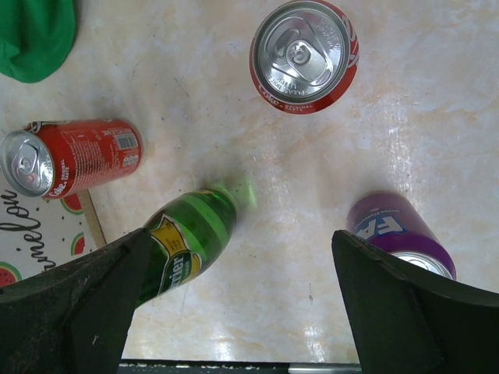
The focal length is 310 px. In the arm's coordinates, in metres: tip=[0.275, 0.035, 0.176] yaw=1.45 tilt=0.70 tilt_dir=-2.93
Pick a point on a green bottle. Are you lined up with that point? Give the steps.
Green bottle: at (191, 229)
Spot straight below the gripper: (287, 175)
Gap right in the image ≈ -0.062 m
Gap up in the image ≈ -0.031 m
Image right, in the arm's axes = (cos(yaw), sin(yaw)) = (cos(1.45), sin(1.45)) = (0.121, 0.993)
Image up, in the arm's axes = (-sin(yaw), cos(yaw)) = (-0.993, 0.121)
Move = gap right * image right + gap up * image up = -0.062 * (0.121, 0.993) + (-0.031) * (-0.993, 0.121) = (0.023, -0.065) m
Goal = tip + move = (0.275, 0.035) + (0.023, -0.065) = (0.298, -0.030) m
Length of the move = sqrt(0.023^2 + (-0.065)^2) = 0.069 m
Lined up (within 0.02 m)? 0.069 >= 0.02, so no
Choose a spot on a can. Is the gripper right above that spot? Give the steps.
Can: at (304, 51)
Spot straight below the gripper: (287, 175)
Gap right in the image ≈ 0.022 m
Gap up in the image ≈ 0.090 m
Image right, in the arm's axes = (cos(yaw), sin(yaw)) = (cos(1.45), sin(1.45)) = (0.121, 0.993)
Image up, in the arm's axes = (-sin(yaw), cos(yaw)) = (-0.993, 0.121)
Move = gap right * image right + gap up * image up = 0.022 * (0.121, 0.993) + 0.090 * (-0.993, 0.121) = (-0.087, 0.033) m
Goal = tip + move = (0.275, 0.035) + (-0.087, 0.033) = (0.188, 0.068) m
Length of the move = sqrt((-0.087)^2 + 0.033^2) = 0.093 m
Lined up (within 0.02 m)? 0.093 >= 0.02, so no
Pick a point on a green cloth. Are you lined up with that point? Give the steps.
Green cloth: at (37, 27)
Spot straight below the gripper: (287, 175)
Gap right in the image ≈ -0.264 m
Gap up in the image ≈ 0.146 m
Image right, in the arm's axes = (cos(yaw), sin(yaw)) = (cos(1.45), sin(1.45)) = (0.121, 0.993)
Image up, in the arm's axes = (-sin(yaw), cos(yaw)) = (-0.993, 0.121)
Move = gap right * image right + gap up * image up = -0.264 * (0.121, 0.993) + 0.146 * (-0.993, 0.121) = (-0.177, -0.244) m
Goal = tip + move = (0.275, 0.035) + (-0.177, -0.244) = (0.098, -0.209) m
Length of the move = sqrt((-0.177)^2 + (-0.244)^2) = 0.301 m
Lined up (within 0.02 m)? 0.301 >= 0.02, so no
